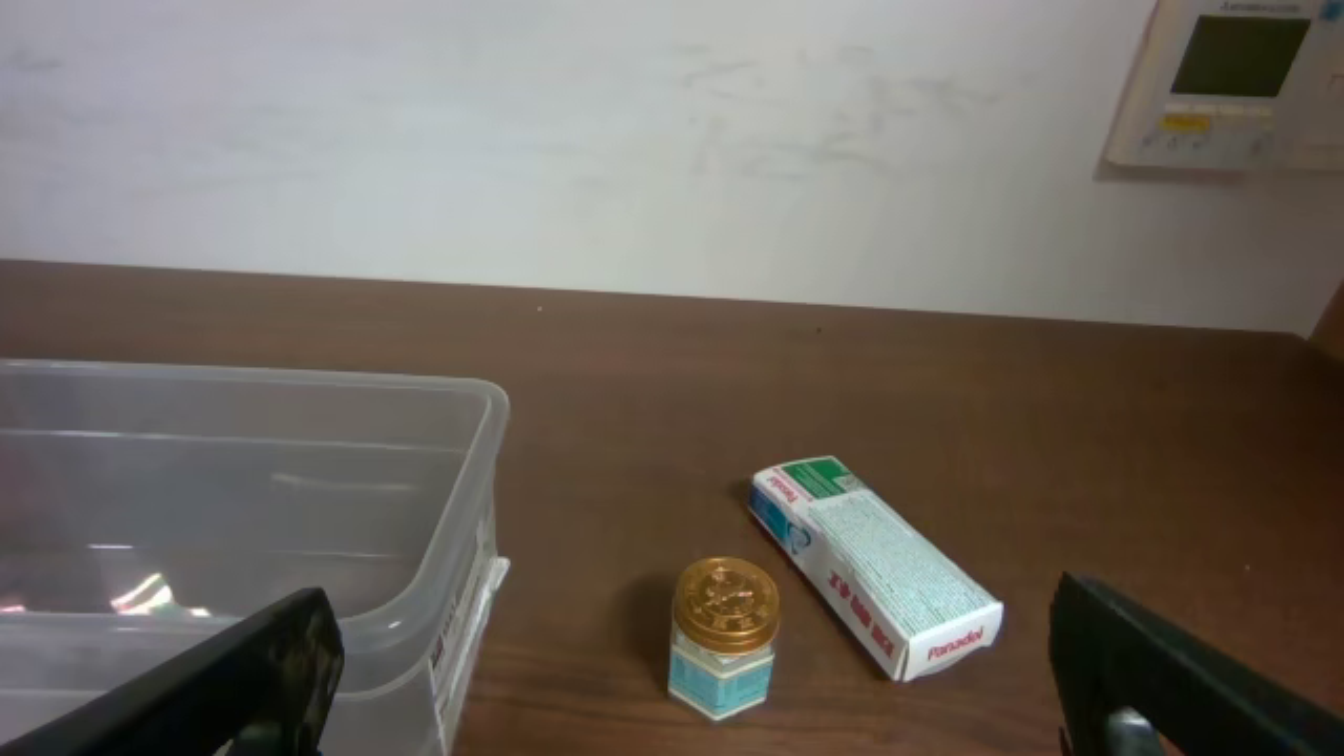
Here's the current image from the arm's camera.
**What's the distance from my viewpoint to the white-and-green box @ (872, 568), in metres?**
0.29m

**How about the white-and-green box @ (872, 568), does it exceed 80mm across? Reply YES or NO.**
NO

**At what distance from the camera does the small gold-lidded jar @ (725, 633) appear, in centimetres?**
24cm

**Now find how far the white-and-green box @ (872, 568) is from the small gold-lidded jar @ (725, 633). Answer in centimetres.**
9cm

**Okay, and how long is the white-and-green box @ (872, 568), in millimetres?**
125mm

